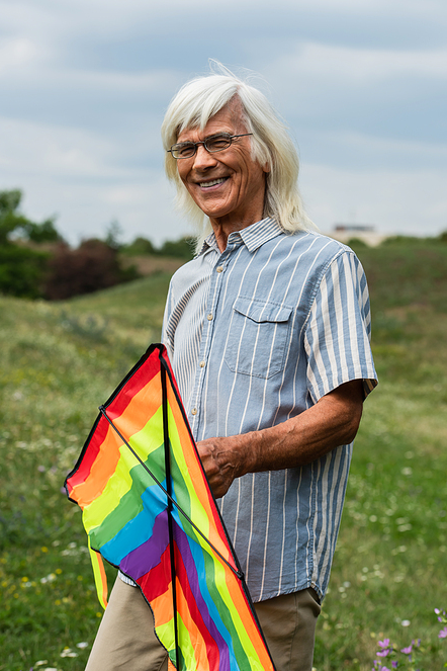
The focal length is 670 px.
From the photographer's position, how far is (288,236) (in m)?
1.98

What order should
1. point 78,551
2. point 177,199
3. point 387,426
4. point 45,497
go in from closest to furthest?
point 177,199 → point 78,551 → point 45,497 → point 387,426

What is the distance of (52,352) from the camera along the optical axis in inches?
468

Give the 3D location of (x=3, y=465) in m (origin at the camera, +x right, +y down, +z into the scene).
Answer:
(-2.05, 1.20, 6.23)

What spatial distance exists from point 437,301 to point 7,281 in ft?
92.1

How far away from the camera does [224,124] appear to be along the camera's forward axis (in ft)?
6.48

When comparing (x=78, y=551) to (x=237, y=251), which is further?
(x=78, y=551)

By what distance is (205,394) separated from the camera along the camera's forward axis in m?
1.93

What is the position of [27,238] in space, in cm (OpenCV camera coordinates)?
(-1565, -777, 5317)

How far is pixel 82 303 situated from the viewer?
4033 centimetres

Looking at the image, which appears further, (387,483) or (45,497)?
(387,483)

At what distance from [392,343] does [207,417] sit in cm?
2534

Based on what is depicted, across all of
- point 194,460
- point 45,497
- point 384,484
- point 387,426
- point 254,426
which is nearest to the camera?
point 194,460

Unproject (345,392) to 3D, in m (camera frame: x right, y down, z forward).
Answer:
(0.31, 0.15, 1.73)

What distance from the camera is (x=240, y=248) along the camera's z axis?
2.03m

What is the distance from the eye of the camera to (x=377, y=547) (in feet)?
19.1

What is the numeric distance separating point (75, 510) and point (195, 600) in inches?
163

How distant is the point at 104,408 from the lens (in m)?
1.83

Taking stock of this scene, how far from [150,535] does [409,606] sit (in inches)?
130

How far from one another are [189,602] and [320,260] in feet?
3.07

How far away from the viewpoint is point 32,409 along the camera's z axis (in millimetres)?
8090

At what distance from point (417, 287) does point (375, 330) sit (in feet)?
28.3

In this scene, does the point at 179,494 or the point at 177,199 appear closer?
the point at 179,494
